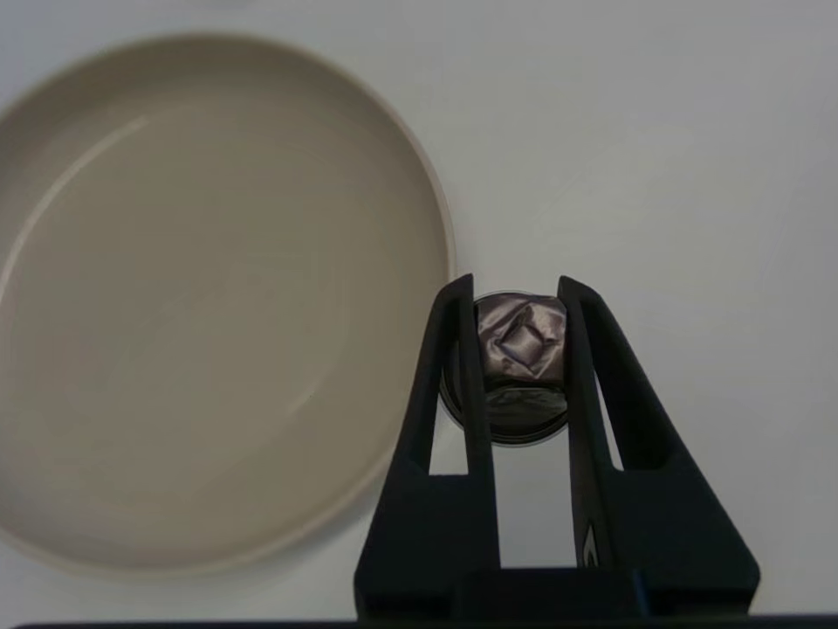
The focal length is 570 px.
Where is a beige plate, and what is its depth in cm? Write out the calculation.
Position in the image: (181, 265)
Edge pixels: (180, 38), (180, 571)
Span in pixels = 571 - 38 = 533 px
Actual span ≈ 21.3 cm
Depth = focal length * actual span / span in pixels = 570 * 21.3 / 533 = 22.8 cm
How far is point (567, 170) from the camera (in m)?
0.249
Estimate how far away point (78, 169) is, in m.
0.245
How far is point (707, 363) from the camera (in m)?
0.230
